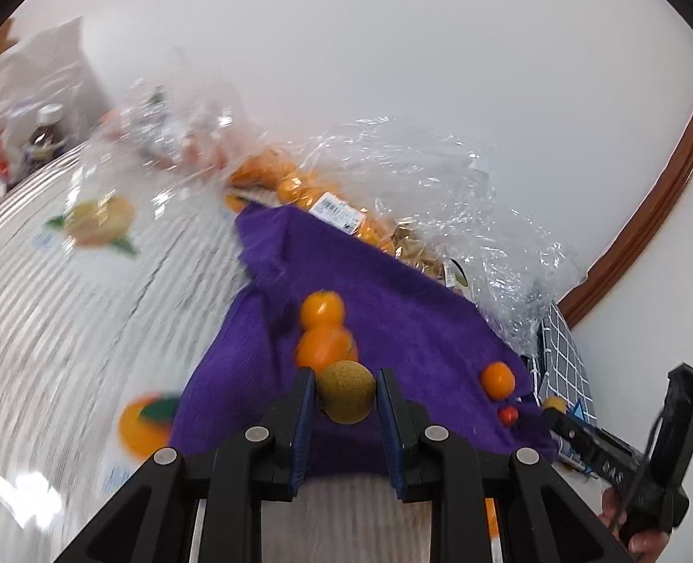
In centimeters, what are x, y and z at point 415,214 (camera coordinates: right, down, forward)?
(9.7, -9.5, 41.4)

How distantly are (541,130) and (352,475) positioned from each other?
1.867 feet

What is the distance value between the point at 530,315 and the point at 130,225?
1.627 feet

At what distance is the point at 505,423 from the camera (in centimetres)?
26.3

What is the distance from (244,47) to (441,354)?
0.470 metres

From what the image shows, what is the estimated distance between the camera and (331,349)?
178 millimetres

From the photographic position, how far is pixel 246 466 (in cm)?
6.0

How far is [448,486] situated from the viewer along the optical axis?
5.5 cm

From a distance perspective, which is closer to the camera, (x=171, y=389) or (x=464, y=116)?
(x=171, y=389)

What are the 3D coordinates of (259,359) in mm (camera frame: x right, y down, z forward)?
(-44, 39, 145)

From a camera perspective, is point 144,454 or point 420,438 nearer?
point 420,438

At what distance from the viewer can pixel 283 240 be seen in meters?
0.235

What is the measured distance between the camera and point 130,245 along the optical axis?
0.600 ft

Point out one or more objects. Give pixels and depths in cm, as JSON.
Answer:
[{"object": "brownish-yellow round fruit", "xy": [347, 391], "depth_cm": 11.2}, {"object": "tiny red fruit", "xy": [508, 414], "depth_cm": 26.5}, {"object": "lone orange", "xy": [498, 380], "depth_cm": 28.2}]

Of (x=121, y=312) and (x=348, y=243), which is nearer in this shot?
(x=121, y=312)

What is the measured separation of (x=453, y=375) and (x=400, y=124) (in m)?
0.308

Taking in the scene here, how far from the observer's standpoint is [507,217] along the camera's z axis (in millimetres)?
373

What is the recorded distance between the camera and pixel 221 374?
132mm
